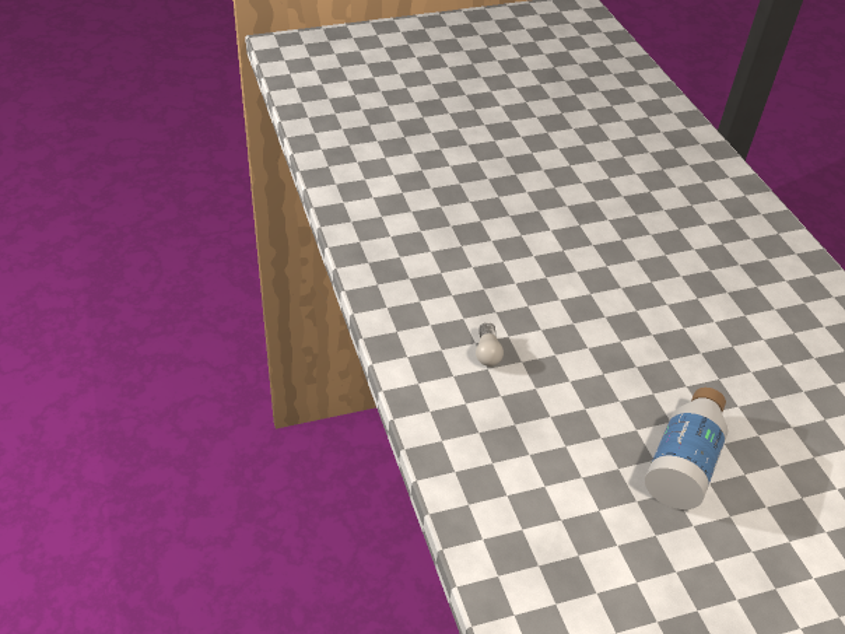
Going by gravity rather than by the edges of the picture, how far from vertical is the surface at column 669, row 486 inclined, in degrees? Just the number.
0
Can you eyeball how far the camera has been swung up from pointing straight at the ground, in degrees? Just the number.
45
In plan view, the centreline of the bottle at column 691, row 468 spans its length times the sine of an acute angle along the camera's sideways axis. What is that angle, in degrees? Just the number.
24
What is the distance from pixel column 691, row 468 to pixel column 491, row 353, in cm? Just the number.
22
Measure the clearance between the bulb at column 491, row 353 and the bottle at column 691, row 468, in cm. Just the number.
17
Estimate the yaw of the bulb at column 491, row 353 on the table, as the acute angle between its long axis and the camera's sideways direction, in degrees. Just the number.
88
